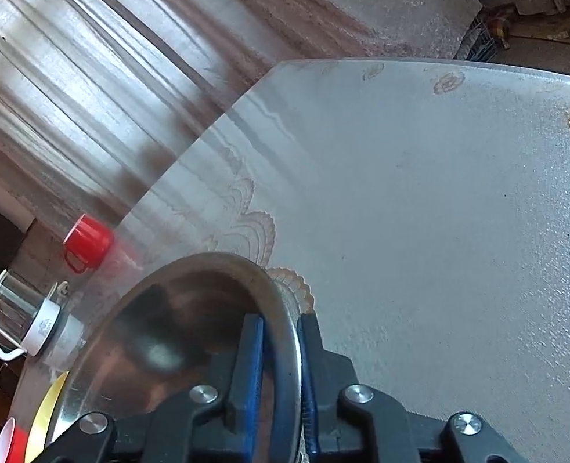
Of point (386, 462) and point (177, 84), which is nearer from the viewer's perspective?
point (386, 462)

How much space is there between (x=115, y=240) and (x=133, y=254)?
0.207 metres

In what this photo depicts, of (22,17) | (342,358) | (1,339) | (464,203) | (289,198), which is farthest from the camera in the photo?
(22,17)

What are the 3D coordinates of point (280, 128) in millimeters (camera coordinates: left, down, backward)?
(5, -119, -402)

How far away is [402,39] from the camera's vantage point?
1.373m

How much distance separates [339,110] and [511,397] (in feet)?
0.953

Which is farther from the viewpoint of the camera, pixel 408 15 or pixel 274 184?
pixel 408 15

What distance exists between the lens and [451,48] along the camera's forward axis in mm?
1445

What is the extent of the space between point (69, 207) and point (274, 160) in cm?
181.1

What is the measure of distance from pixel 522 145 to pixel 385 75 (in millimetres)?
191

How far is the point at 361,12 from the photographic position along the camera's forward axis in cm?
132.1

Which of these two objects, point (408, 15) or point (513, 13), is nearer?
point (408, 15)

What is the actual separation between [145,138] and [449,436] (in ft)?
6.018

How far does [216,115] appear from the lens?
1720mm

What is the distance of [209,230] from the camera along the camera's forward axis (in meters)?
0.353

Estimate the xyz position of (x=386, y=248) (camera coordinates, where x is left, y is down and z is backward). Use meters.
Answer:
(-0.052, 0.009, -0.176)

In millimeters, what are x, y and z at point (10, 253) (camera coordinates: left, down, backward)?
(1714, 139, -1746)

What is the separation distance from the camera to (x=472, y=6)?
139.4 centimetres

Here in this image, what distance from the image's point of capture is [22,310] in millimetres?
583

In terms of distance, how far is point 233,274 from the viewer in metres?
0.148

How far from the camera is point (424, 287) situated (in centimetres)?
14.5

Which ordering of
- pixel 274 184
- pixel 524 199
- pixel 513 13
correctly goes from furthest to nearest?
pixel 513 13 → pixel 274 184 → pixel 524 199

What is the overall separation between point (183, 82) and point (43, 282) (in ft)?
5.046
